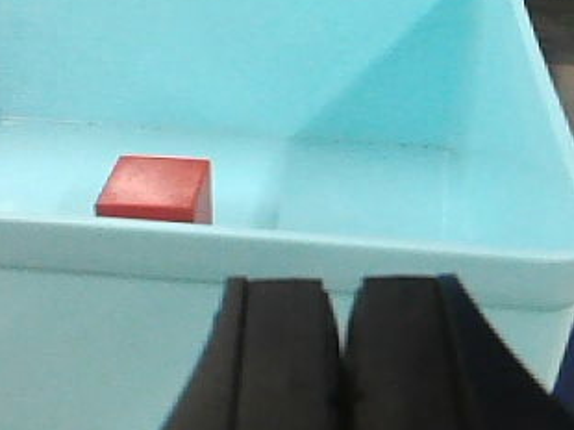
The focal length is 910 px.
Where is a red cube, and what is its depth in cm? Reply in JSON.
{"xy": [147, 186], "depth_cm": 30.8}
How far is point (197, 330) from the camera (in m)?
0.211
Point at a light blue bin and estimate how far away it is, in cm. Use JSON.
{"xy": [361, 88], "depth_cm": 42.3}
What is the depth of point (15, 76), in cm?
43.2
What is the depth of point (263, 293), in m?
0.104
